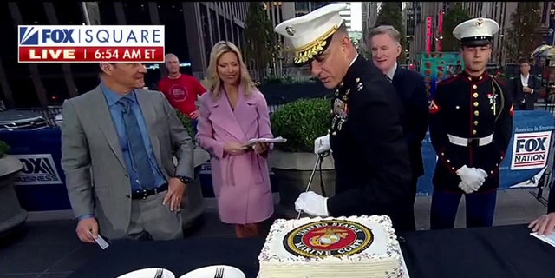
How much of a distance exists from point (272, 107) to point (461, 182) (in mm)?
5178

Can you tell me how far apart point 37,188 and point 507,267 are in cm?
403

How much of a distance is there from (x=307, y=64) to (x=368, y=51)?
1094 millimetres

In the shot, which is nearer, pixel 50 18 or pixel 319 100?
pixel 319 100

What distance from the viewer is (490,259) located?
3.34 feet

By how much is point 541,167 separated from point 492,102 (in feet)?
6.03

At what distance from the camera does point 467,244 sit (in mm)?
1101

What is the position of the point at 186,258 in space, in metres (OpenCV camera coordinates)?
(-0.28, 0.37, 1.12)

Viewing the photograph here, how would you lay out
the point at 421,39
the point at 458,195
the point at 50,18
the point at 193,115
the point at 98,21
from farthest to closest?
the point at 421,39
the point at 50,18
the point at 98,21
the point at 193,115
the point at 458,195

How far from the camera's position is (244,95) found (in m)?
2.27

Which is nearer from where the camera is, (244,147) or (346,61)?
(346,61)

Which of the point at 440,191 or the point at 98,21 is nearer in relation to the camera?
the point at 440,191

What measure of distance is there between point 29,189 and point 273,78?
8780mm

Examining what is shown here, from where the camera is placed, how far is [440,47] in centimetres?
1736

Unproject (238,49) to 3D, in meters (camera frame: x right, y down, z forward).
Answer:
(-0.25, -0.57, 2.29)

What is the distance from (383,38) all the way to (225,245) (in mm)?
1635

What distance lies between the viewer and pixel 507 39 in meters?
16.5

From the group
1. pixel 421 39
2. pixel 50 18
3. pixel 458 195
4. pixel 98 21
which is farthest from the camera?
pixel 421 39

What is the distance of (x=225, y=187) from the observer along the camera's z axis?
2.28 meters

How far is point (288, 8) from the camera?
46.3ft

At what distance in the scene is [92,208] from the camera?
160 cm

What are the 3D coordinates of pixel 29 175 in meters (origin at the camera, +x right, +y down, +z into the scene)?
(-2.46, 0.36, 3.56)

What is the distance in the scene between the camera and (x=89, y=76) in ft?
48.7
